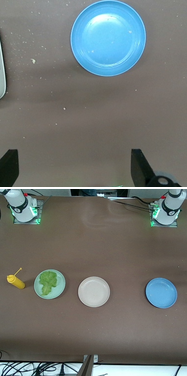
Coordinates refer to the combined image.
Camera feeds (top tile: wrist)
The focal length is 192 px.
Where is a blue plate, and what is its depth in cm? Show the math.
Pixel: (108, 37)
Edges: (70, 38), (146, 38)
Span in the image = 146 - 70 = 76 px
Actual span ~ 20.0 cm
Depth = focal length * actual span / span in the image = 192 * 20.0 / 76 = 50.5 cm
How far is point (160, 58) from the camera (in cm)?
54.8
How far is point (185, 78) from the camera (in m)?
0.568
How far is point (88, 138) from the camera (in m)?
0.614
